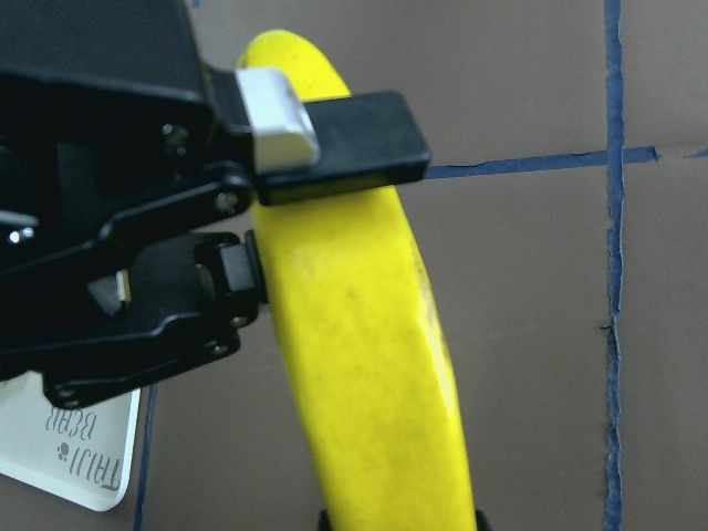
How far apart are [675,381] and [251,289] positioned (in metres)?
0.275

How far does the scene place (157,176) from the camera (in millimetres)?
113

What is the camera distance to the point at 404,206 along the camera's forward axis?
39.9 centimetres

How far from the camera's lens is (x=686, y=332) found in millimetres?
303

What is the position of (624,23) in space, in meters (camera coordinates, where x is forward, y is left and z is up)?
(0.343, -0.181, 0.162)

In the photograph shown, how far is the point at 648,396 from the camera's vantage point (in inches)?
12.09

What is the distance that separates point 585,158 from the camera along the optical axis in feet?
1.123

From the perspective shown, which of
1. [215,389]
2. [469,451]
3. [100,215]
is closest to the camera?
[100,215]

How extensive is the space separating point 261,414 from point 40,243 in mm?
346

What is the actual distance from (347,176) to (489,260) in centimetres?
25.7

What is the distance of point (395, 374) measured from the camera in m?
0.122

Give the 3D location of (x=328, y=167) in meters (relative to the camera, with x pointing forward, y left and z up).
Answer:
(0.124, 0.007, 0.023)

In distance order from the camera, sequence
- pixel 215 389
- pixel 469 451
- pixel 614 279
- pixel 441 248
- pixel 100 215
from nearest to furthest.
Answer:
pixel 100 215
pixel 614 279
pixel 469 451
pixel 441 248
pixel 215 389

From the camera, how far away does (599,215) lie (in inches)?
13.15

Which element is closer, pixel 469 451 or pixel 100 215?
pixel 100 215

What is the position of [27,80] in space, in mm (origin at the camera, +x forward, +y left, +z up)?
(90, 58, 32)

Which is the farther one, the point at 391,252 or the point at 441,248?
the point at 441,248

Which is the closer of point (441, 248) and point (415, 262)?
point (415, 262)

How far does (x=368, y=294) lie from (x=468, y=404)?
0.257 meters

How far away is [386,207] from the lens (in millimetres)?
134

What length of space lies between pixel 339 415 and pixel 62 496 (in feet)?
1.755

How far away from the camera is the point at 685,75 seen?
0.322 metres
